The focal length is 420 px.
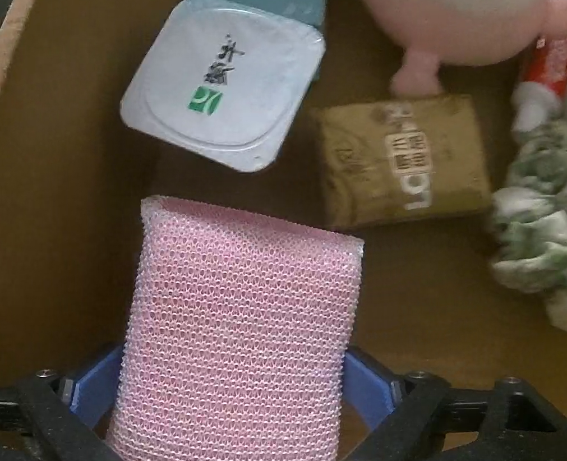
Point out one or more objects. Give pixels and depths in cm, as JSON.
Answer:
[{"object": "yogurt cup", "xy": [222, 84], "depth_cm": 14.1}]

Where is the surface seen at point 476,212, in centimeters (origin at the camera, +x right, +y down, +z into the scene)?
(8.2, -0.8, 16.5)

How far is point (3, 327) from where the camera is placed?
101mm

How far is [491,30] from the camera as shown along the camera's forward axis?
0.149m

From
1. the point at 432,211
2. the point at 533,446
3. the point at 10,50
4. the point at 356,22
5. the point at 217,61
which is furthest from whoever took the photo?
the point at 356,22

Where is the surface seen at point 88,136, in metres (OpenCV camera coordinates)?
(-0.066, -0.033, 0.132)

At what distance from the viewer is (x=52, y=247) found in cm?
12.2

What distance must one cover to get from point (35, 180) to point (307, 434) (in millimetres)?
111

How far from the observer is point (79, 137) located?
0.127 metres

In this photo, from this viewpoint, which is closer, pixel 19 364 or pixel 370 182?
pixel 19 364

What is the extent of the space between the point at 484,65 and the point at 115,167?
18.0 centimetres

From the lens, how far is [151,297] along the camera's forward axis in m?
0.117

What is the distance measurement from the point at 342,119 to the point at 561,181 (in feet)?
0.337

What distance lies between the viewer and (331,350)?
0.397 ft

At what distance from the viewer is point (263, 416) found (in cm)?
11.1

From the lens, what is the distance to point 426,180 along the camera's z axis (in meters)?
0.162

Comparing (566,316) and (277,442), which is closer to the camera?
(277,442)

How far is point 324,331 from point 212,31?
0.112 meters
